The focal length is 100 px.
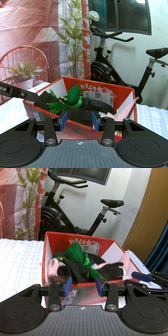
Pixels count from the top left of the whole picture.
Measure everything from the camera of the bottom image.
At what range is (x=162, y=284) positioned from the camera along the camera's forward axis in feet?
0.552

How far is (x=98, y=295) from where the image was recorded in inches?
9.56

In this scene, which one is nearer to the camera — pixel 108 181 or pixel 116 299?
pixel 116 299

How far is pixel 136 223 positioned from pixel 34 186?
2.887ft

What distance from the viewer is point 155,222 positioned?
631 mm

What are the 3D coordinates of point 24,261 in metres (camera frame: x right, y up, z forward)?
(-0.247, -0.038, 0.349)

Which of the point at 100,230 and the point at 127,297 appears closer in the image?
the point at 127,297

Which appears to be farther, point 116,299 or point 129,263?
point 129,263

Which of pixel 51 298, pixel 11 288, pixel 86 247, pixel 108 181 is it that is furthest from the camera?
pixel 108 181

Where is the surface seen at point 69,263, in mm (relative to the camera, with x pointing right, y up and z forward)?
(-32, -24, 207)

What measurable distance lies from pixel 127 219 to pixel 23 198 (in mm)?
992

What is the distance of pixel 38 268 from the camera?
1.122ft

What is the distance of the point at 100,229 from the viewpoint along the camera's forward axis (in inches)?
52.64

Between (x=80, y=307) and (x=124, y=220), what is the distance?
112.4 cm

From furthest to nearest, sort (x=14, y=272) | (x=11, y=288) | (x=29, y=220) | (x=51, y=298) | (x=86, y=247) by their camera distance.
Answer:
(x=29, y=220) > (x=86, y=247) > (x=14, y=272) > (x=11, y=288) > (x=51, y=298)

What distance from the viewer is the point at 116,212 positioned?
93.1 centimetres

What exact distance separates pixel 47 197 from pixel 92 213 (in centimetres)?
61.3

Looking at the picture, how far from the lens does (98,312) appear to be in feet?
0.173

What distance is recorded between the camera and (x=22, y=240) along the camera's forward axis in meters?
0.693

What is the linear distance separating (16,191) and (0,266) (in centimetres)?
46.9

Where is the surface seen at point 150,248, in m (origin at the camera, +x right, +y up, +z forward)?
(0.631, 0.040, 0.766)

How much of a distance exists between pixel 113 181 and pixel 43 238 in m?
1.155

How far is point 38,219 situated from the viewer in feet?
2.844
